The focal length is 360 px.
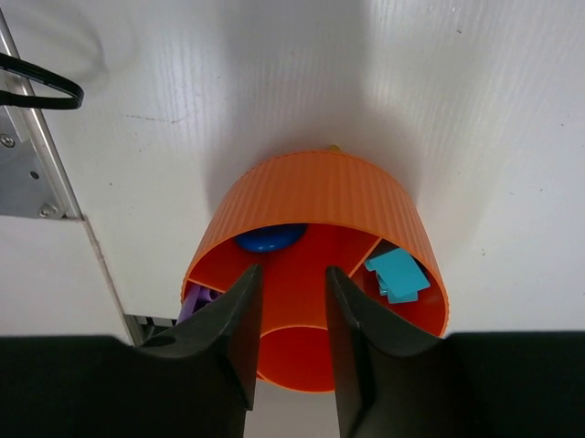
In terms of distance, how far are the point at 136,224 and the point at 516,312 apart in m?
0.340

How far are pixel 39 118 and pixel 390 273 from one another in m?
0.250

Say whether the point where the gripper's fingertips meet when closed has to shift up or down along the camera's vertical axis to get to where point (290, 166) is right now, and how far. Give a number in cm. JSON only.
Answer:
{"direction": "up", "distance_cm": 5.4}

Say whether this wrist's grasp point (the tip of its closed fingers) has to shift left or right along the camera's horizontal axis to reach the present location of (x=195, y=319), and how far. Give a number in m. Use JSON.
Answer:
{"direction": "left", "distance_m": 0.023}

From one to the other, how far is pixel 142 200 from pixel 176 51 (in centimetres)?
11.8

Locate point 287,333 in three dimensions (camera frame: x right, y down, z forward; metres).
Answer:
(-0.007, 0.068, 0.223)

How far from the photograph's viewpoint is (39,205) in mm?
266

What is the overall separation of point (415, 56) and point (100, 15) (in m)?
0.179

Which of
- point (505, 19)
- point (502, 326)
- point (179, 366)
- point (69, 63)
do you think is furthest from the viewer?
point (502, 326)

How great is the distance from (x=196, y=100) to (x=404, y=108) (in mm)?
129

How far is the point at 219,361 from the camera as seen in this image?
0.076 metres

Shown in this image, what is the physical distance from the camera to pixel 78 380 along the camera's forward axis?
0.109 ft

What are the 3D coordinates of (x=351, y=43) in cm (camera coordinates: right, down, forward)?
(2.9, -10.0, 19.9)

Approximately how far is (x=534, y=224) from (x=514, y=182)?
0.044m

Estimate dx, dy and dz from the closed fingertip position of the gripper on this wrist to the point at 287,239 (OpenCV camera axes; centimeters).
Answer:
(-0.4, -1.2, 6.4)

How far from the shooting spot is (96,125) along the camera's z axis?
24.2 cm

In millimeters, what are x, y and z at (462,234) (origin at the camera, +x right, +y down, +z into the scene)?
(125, 9, 273)

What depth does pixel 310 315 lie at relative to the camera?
0.563ft

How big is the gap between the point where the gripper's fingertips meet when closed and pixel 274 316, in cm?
4.1

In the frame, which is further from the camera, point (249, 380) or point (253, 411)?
point (253, 411)

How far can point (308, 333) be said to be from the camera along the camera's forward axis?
0.228 meters

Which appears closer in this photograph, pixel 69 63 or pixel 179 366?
pixel 179 366

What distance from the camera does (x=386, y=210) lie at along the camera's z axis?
181 mm

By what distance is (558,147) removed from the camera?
0.225 metres

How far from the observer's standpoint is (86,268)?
32.2 centimetres

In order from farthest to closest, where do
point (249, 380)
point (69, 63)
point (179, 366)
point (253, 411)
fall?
point (253, 411), point (69, 63), point (249, 380), point (179, 366)

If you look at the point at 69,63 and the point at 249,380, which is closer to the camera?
the point at 249,380
